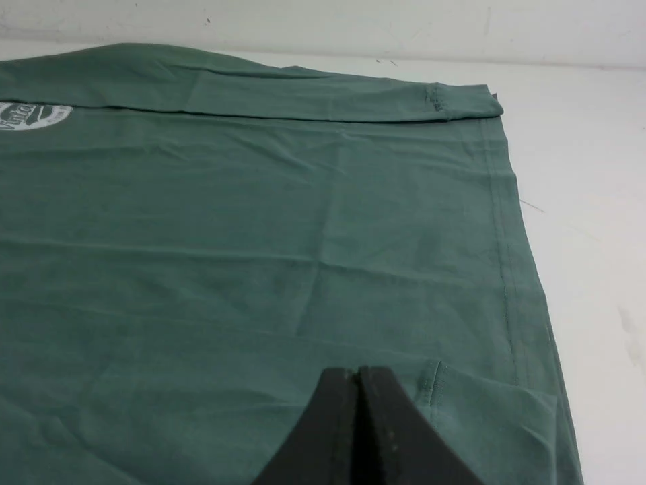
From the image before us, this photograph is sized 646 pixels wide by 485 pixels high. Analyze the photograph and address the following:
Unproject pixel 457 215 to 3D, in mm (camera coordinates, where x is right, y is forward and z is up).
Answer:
(99, 448, 20)

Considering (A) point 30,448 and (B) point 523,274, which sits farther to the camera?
(B) point 523,274

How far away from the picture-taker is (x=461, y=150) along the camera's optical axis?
1.790ft

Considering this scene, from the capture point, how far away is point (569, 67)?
2.517 ft

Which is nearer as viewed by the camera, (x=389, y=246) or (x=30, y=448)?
(x=30, y=448)

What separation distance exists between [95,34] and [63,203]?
1.419ft

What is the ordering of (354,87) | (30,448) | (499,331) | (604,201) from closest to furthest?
(30,448), (499,331), (604,201), (354,87)

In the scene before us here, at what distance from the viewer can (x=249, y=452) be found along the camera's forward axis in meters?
0.27

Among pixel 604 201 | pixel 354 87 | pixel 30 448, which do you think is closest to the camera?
pixel 30 448

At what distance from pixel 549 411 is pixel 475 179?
0.24m

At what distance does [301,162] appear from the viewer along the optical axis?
0.51 m

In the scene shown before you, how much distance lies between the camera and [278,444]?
0.883 feet

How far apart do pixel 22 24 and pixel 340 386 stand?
0.84 m

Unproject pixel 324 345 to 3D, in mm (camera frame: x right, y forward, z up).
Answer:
(1, 326, -55)

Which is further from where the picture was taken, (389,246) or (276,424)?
(389,246)

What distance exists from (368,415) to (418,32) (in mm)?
740

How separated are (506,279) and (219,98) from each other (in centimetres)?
36.4

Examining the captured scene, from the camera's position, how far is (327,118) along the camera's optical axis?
1.939 ft

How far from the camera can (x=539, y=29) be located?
753mm

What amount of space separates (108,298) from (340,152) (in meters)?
0.25

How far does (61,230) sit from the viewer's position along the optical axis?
0.42 metres

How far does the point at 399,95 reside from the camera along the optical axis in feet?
2.11

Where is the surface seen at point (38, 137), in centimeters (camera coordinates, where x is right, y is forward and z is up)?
(-25.1, 55.0, 9.3)
